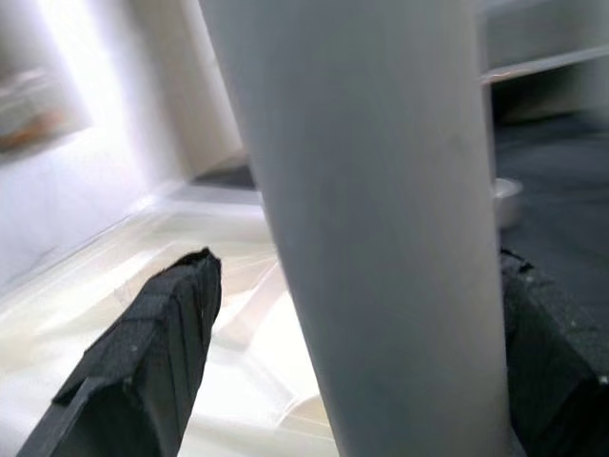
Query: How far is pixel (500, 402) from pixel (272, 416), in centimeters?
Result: Approximately 15.1cm.
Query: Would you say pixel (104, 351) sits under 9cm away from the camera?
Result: Yes.
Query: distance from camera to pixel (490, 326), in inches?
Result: Approximately 2.4in.
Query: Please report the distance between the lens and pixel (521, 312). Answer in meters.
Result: Approximately 0.073m.
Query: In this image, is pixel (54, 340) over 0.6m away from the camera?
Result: No.
